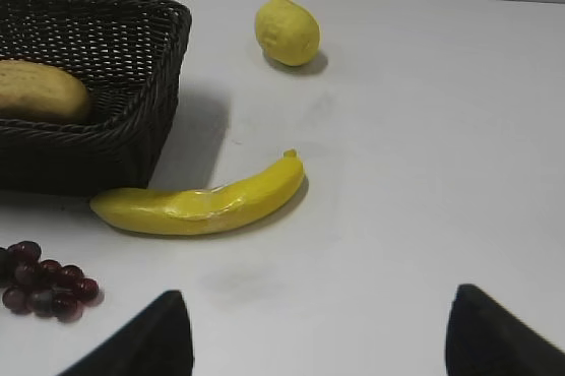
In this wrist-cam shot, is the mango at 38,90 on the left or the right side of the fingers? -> left
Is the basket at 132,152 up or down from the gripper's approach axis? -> down
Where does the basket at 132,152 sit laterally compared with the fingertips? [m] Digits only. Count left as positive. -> 0.140
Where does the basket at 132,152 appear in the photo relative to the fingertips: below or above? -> above
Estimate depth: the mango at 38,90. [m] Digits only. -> 0.416
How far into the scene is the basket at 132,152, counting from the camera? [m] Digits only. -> 0.382
